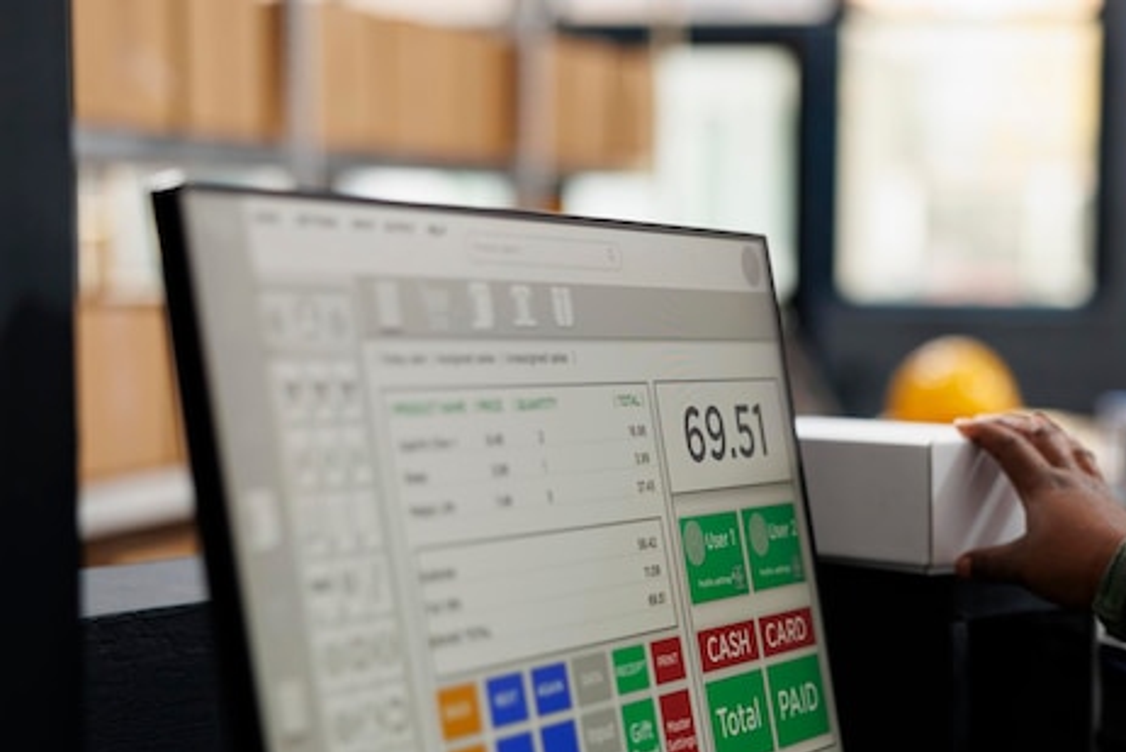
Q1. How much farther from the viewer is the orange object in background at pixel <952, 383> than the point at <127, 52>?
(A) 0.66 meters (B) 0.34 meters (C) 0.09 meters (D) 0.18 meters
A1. A

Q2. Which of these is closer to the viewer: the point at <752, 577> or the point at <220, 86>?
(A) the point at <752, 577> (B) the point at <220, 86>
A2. A

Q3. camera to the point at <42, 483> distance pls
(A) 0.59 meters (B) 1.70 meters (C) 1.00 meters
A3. B

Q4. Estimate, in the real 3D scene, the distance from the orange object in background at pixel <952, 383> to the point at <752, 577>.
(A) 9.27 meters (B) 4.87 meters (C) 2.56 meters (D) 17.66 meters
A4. C

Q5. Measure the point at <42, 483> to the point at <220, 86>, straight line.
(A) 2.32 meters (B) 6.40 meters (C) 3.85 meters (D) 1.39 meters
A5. A

